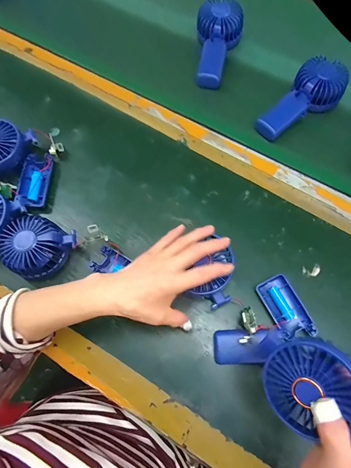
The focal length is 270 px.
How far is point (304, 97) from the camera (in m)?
0.43
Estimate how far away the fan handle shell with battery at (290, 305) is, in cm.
37.2
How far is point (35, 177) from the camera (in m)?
0.42
